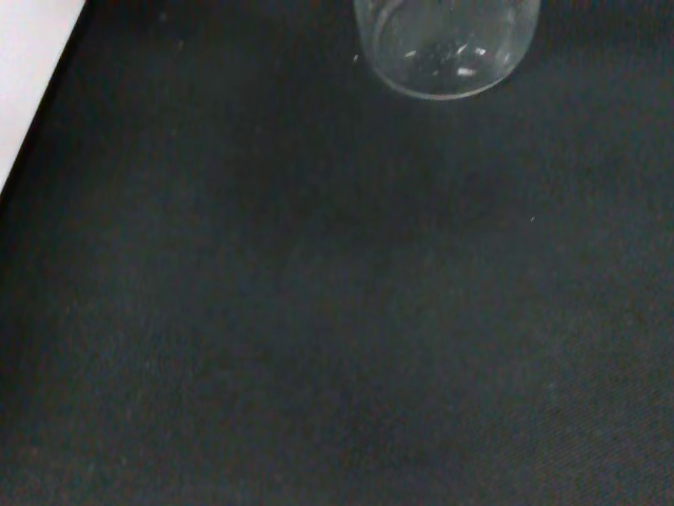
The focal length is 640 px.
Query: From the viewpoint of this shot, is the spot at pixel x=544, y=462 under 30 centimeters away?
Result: Yes
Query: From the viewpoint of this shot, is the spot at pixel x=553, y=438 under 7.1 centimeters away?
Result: No
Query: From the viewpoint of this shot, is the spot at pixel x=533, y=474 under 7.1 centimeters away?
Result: No
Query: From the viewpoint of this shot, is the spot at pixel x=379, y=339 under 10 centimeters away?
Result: No
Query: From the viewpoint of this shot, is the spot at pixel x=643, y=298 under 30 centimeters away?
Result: Yes
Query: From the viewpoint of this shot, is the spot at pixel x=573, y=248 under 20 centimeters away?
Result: Yes
